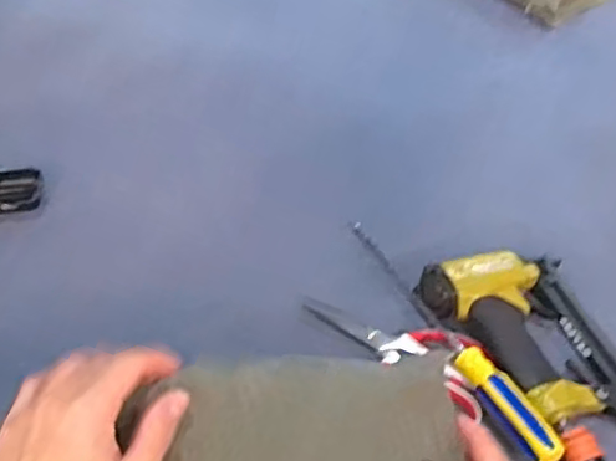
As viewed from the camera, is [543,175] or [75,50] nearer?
[543,175]

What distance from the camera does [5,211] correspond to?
0.738 meters

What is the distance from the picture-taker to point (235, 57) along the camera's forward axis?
0.905 m

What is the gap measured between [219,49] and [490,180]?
360mm

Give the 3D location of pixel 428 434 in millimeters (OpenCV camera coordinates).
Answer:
(85, 147, 539)

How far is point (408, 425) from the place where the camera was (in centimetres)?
53.4

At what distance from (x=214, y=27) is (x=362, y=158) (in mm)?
285

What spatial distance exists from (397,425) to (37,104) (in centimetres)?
57.3

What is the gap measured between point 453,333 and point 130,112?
1.425 ft

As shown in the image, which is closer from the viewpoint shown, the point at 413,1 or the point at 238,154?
the point at 238,154

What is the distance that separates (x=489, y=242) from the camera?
2.533 feet

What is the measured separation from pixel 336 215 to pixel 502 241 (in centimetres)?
16.7

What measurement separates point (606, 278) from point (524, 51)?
1.185 ft

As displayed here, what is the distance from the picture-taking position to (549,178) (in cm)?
81.9

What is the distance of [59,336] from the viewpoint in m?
0.673

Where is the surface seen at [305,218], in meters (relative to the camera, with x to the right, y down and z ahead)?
(-0.005, -0.012, 0.767)

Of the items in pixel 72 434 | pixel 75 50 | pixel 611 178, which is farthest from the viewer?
pixel 75 50

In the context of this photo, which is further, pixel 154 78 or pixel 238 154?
pixel 154 78

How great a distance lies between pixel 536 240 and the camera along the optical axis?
773mm

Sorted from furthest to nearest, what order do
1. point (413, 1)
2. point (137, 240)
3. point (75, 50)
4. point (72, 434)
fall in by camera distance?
point (413, 1) → point (75, 50) → point (137, 240) → point (72, 434)

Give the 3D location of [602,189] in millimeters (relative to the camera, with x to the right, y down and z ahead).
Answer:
(299, -40, 810)

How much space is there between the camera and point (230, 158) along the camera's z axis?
0.791 metres

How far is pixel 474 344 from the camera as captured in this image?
663mm
